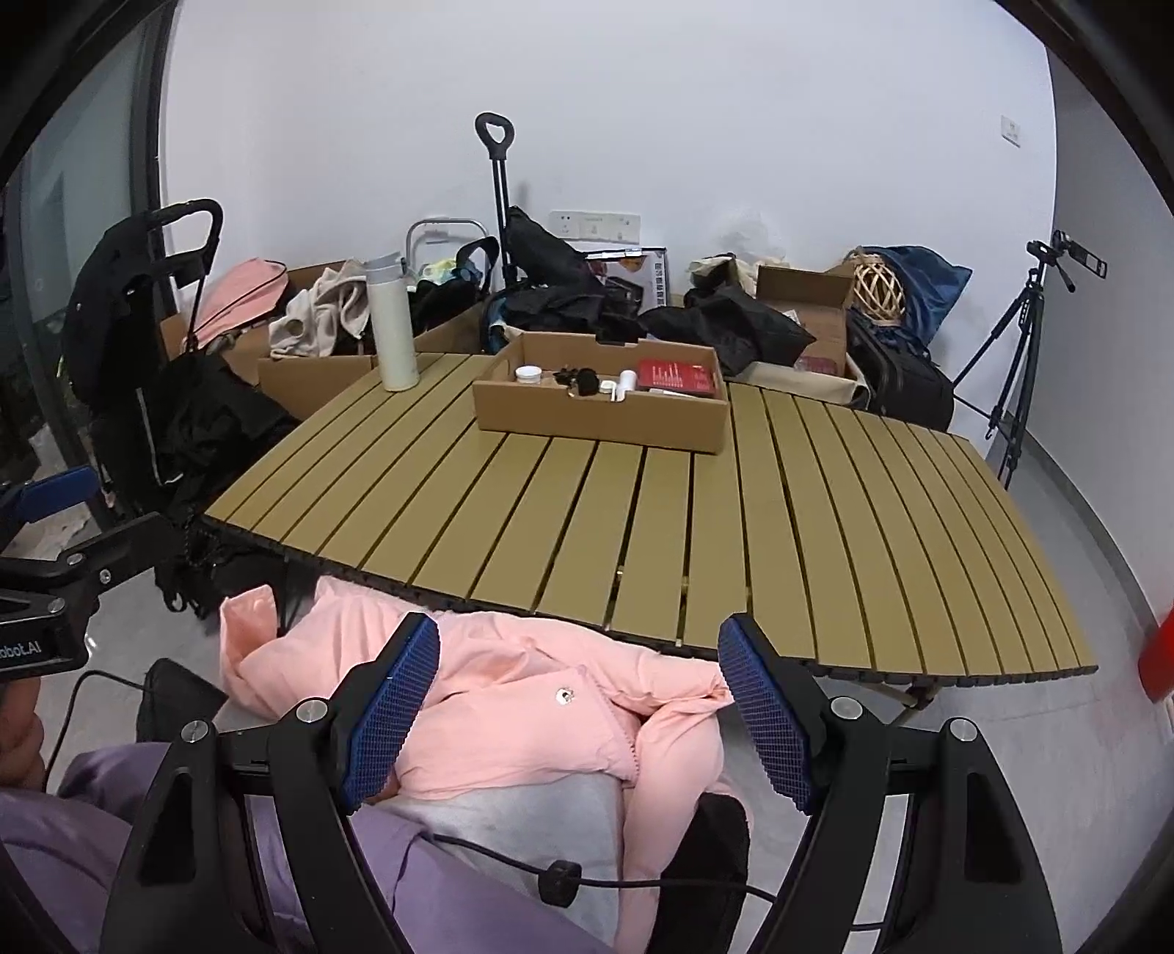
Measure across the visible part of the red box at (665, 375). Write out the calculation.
True size ~ 11.3 cm
Edge pixels: (637, 372), (713, 381)
Size in the image = sqrt((713 - 637)**2 + (381 - 372)**2) = 77 px
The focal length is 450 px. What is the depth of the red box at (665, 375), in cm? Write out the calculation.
Distance from the camera = focal length * true size / size in the image = 450 * 11.3 / 77 = 66.0 cm
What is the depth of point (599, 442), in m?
0.56
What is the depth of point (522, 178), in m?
1.05
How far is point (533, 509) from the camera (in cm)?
46.1
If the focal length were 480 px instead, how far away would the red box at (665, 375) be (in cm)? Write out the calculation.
Distance from the camera = focal length * true size / size in the image = 480 * 11.3 / 77 = 70.4 cm
